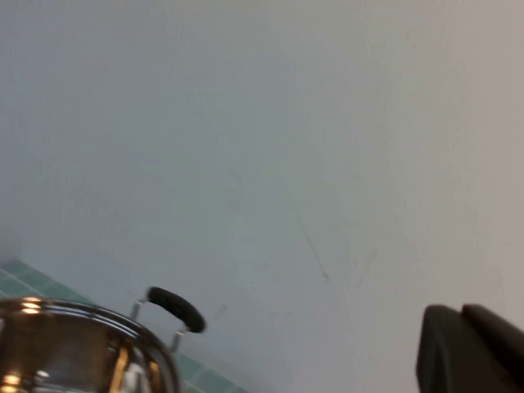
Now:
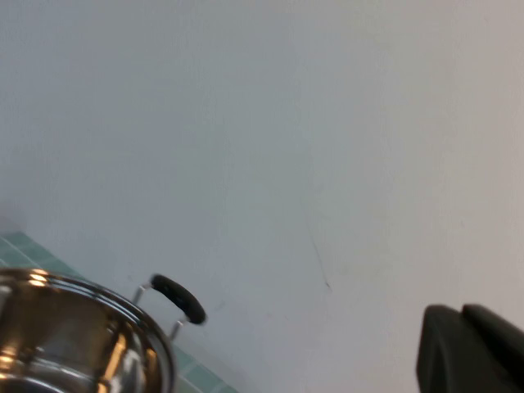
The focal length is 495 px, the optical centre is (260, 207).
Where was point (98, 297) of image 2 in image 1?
[94, 317]
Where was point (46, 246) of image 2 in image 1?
[43, 270]
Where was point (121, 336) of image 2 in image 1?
[122, 351]
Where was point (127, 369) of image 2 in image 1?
[131, 383]
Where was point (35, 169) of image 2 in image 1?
[24, 194]
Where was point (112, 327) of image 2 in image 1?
[112, 345]
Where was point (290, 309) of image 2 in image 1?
[291, 303]
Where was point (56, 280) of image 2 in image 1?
[49, 305]
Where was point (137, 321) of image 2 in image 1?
[136, 336]
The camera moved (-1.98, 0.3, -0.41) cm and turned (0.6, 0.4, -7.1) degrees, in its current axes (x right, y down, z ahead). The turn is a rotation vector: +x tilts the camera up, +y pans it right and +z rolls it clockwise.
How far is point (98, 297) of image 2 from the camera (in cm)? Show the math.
Same point in image 1: (94, 317)
Lens distortion: small
Without the rotation = (94, 317) rotated by (-0.6, -0.4, 7.1) degrees = (77, 301)
Parallax in x = 77 - 98 = -21 px
Pixels from centre = 77 - 260 = -183 px
Depth = (focal length * move right - pixels from centre * move ahead) / parallax = (495 * (-1.98) - (-183) * (-0.41)) / (-21) = (-980.1 - 75.03) / (-21) = -1055.13 / (-21) = 50.2 cm
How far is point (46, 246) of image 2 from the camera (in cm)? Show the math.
Same point in image 1: (43, 270)
Lens distortion: small
Without the rotation = (43, 270) rotated by (-0.6, -0.4, 7.1) degrees = (32, 248)
Parallax in x = 32 - 46 = -14 px
Pixels from centre = 32 - 260 = -228 px
Depth = (focal length * move right - pixels from centre * move ahead) / parallax = (495 * (-1.98) - (-228) * (-0.41)) / (-14) = (-980.1 - 93.48) / (-14) = -1073.58 / (-14) = 76.7 cm
